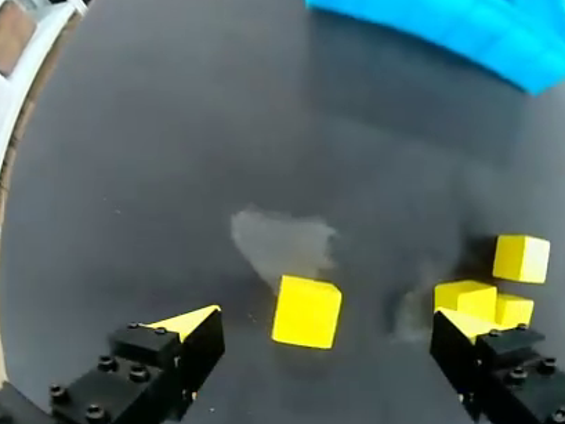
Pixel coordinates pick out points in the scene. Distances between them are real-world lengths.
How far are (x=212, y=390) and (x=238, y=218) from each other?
0.114 metres

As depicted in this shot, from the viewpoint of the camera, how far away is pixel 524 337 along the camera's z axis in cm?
5.6

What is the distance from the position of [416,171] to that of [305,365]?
0.465 ft

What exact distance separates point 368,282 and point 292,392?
8.8cm

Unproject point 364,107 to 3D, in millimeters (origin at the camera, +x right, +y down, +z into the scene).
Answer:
(51, -68, 175)

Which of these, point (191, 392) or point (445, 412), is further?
point (445, 412)

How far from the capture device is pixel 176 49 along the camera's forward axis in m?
0.179

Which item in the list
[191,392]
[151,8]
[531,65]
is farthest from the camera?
[151,8]

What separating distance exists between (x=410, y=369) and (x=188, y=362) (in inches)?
6.00

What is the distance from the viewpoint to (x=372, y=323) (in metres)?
0.164

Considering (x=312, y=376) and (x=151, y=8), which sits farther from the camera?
(x=151, y=8)

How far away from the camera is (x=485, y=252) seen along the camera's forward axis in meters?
0.167

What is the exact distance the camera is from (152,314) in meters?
0.164

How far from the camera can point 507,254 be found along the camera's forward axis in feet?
0.498

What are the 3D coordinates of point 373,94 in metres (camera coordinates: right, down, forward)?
(0.059, -0.079, 0.175)

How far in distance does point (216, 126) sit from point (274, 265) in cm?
9.2

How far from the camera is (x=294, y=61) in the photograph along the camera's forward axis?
17.7 centimetres

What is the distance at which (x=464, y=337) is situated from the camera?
7.2cm

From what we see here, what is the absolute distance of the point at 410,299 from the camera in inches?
6.49

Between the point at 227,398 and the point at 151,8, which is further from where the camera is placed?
the point at 151,8

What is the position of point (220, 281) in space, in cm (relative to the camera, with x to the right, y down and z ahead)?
(-3.7, 4.0, 16.6)

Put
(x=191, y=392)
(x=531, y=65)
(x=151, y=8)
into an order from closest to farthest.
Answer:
1. (x=191, y=392)
2. (x=531, y=65)
3. (x=151, y=8)

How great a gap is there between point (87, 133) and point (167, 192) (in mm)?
86
